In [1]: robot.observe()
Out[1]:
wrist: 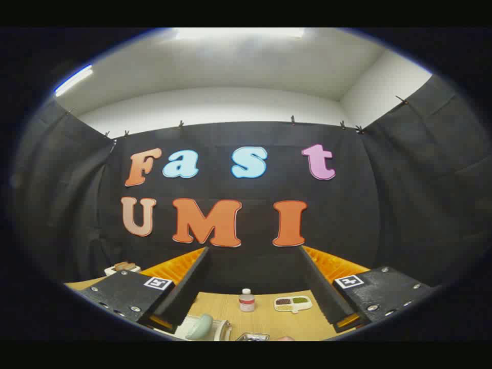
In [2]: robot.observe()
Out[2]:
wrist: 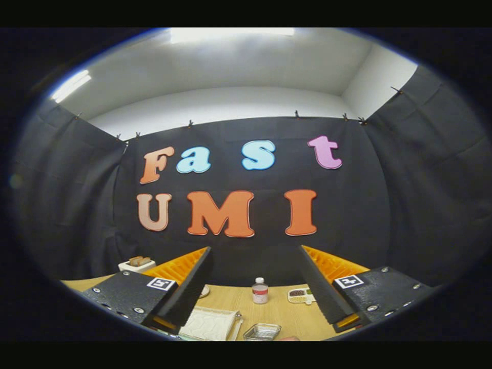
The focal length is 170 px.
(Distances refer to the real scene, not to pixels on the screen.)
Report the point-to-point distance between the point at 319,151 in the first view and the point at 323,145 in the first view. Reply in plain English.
Taking depth into account, the point at 319,151 in the first view and the point at 323,145 in the first view are 6.8 cm apart.

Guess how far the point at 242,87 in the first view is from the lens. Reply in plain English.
The distance from the camera to the point at 242,87 in the first view comes out to 156.9 cm.

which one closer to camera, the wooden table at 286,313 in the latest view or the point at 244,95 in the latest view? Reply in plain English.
Measured from the camera, the closer of the wooden table at 286,313 in the latest view and the point at 244,95 in the latest view is the wooden table at 286,313 in the latest view.

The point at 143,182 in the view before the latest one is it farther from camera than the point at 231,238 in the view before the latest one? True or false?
true

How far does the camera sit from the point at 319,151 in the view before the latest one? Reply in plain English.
From the look of it, the point at 319,151 in the view before the latest one is 92.9 cm from the camera.

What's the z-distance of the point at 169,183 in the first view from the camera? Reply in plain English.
The estimated depth of the point at 169,183 in the first view from the camera is 90.6 cm.

